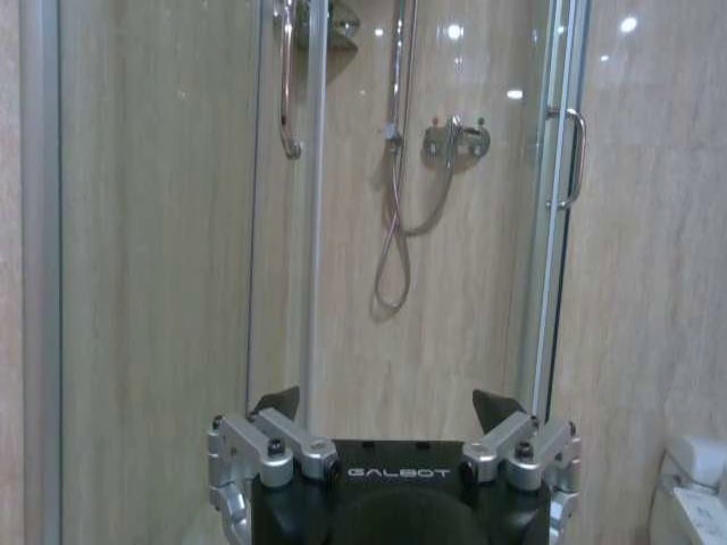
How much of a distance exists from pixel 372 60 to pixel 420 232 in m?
0.476

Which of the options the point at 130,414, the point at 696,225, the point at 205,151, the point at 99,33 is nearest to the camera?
the point at 99,33

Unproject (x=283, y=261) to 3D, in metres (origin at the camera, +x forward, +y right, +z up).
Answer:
(1.336, -0.310, 0.036)

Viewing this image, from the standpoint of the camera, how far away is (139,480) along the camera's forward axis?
0.771 m

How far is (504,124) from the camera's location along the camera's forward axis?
1179mm

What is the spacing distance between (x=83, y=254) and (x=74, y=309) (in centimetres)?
7.0

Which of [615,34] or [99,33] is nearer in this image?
[99,33]

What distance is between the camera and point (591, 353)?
44.47 inches

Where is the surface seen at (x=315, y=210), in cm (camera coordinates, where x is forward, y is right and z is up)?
(54.9, -8.0, 7.1)

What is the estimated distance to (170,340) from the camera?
0.769m

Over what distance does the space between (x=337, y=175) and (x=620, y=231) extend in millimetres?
907

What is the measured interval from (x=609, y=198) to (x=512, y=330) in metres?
0.412

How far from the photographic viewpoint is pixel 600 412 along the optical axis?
3.693ft

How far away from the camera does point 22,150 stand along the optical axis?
0.567 meters

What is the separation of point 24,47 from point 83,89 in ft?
0.249

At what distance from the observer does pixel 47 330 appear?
1.972 feet

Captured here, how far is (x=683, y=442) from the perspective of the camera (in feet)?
3.261

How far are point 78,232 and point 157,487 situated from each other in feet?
1.456

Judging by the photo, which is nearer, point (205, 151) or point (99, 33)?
point (99, 33)

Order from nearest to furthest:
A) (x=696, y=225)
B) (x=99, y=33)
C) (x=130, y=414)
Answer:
(x=99, y=33)
(x=130, y=414)
(x=696, y=225)

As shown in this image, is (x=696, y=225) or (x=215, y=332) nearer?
(x=215, y=332)

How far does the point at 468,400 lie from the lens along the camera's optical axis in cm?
121.5

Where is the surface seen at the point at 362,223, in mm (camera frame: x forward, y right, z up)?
(1298, -22, 136)
